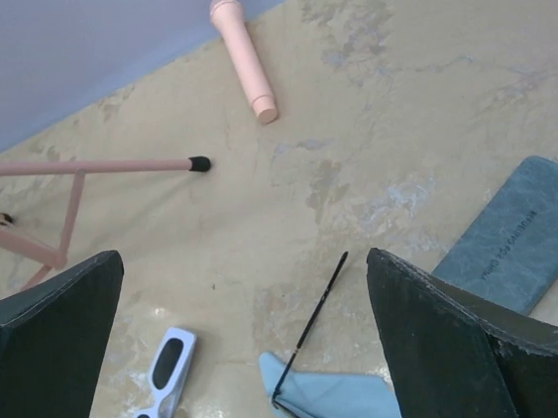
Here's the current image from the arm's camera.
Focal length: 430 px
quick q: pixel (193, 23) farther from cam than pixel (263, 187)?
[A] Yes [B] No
A
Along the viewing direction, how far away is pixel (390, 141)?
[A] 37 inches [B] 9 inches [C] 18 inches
C
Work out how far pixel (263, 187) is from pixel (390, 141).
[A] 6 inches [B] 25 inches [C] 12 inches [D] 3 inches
A
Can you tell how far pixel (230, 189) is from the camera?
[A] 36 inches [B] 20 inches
B
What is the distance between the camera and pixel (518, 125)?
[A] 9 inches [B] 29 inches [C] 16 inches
C
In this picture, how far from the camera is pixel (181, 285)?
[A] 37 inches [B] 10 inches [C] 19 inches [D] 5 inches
C
